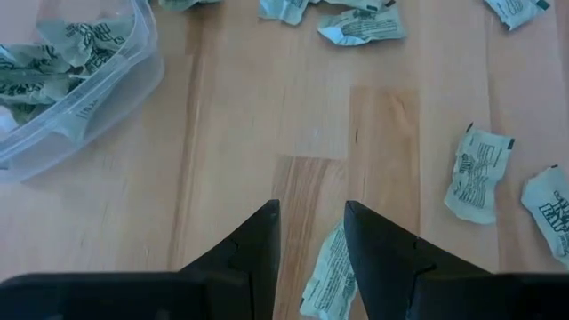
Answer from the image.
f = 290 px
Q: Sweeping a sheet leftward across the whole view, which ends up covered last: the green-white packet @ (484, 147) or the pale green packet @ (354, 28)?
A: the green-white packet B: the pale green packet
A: B
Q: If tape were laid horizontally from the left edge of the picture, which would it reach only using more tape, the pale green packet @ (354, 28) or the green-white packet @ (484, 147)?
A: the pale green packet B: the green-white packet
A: B
